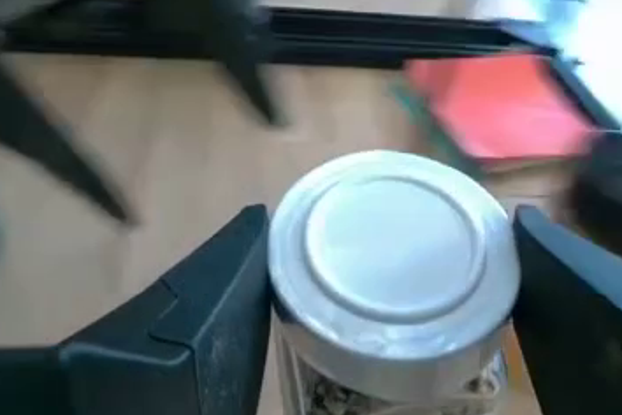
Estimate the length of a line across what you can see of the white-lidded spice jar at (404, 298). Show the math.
Physical size ≈ 3.9 cm
Endpoints: (274, 298), (515, 298)
Size in the image = 515 − 274 = 241 px
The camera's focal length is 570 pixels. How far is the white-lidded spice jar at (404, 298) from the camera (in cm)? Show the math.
Distance from the camera = focal length × physical size ÷ size in the image = 570 × 3.9 ÷ 241 = 9.2 cm
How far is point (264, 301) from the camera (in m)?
0.091
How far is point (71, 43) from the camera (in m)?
0.473
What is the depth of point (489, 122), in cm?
44.9
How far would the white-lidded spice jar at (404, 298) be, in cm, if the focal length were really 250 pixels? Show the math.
Distance from the camera = focal length × physical size ÷ size in the image = 250 × 3.9 ÷ 241 = 4.0 cm
